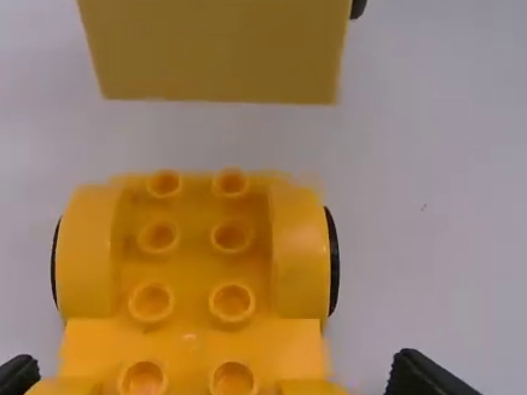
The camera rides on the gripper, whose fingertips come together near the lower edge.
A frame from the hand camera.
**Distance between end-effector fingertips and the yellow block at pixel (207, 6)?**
The gap is 0.069 m.

